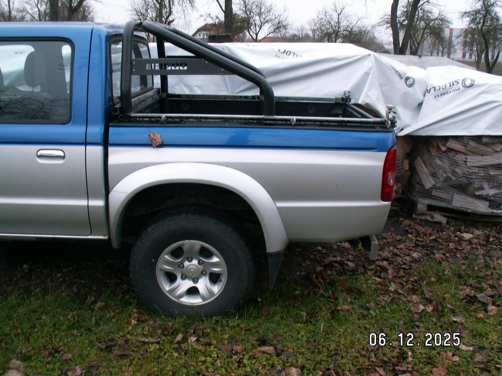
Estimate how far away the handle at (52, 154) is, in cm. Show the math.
Edges: (36, 153), (65, 154)
Physical size ≈ 15.4 cm
Apparent size = √((65 − 36)² + (154 − 153)²) = 29 px
Focal length ≈ 510 px
Depth = focal length × physical size / apparent size = 510 × 15.4 / 29 = 270.8 cm
